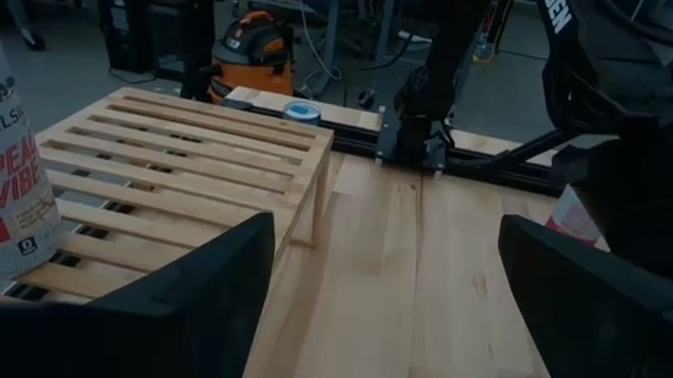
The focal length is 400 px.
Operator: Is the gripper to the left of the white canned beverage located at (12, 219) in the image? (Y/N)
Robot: N
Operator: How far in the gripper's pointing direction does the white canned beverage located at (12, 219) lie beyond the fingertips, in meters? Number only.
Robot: 0.095
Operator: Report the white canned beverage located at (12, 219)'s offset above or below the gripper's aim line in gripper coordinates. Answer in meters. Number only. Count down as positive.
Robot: 0.045
